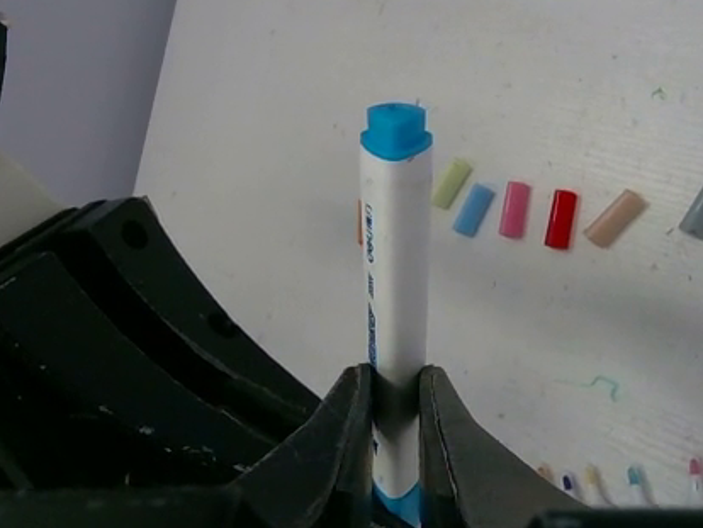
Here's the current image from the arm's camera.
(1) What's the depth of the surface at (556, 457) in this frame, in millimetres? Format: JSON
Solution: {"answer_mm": 341}
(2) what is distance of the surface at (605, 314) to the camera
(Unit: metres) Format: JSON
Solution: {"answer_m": 0.329}
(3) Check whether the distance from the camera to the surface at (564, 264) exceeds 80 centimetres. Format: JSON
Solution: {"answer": false}
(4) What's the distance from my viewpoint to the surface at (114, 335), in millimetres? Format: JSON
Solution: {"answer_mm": 163}
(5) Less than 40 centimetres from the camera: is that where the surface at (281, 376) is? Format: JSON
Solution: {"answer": true}
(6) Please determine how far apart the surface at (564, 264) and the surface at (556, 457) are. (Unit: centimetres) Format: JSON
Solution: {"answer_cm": 10.2}
